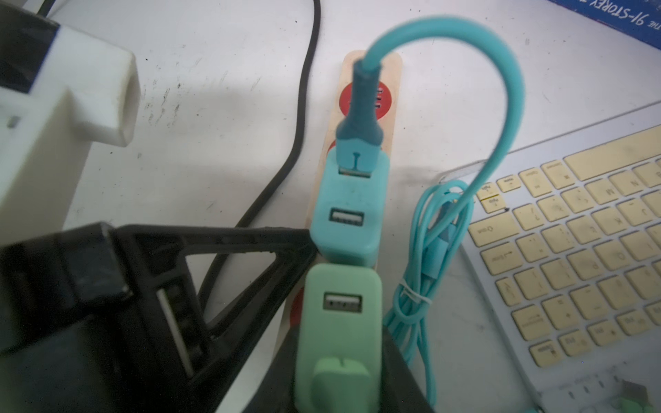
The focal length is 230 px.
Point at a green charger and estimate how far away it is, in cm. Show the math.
Pixel: (320, 380)
Opposite edges: (298, 337), (381, 340)
Apparent size = sqrt((381 - 298)^2 + (340 - 337)^2) = 83 px
Actual size ≈ 2.6 cm
Depth = focal length * actual size / apparent size = 230 * 2.6 / 83 = 7.2 cm
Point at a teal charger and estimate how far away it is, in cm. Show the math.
Pixel: (347, 218)
Opposite edges: (317, 200), (383, 209)
Apparent size = sqrt((383 - 317)^2 + (209 - 200)^2) = 67 px
Actual size ≈ 2.6 cm
Depth = focal length * actual size / apparent size = 230 * 2.6 / 67 = 8.9 cm
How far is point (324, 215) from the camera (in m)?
0.089
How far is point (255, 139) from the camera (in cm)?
20.5
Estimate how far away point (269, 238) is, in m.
0.114
